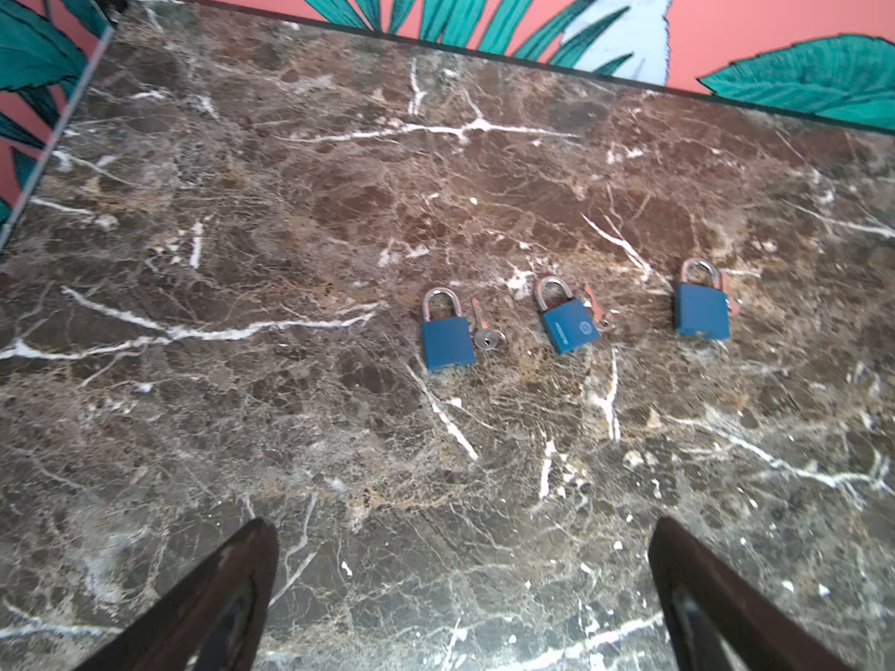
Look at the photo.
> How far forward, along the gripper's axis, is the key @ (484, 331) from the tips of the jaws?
212 mm
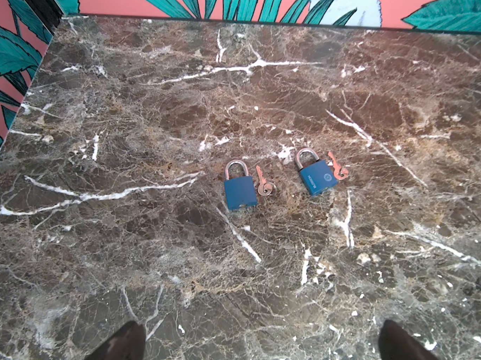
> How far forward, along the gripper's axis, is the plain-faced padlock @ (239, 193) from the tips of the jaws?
207 mm
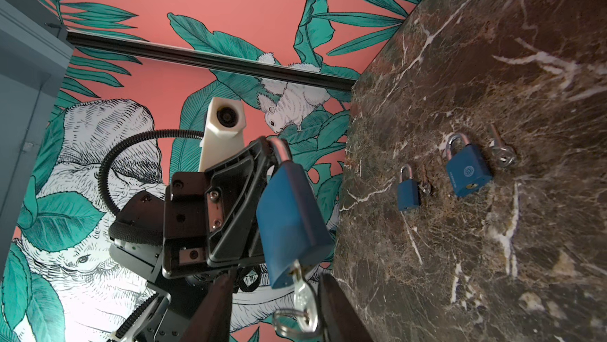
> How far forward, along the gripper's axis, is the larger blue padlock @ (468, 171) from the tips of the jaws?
131 mm
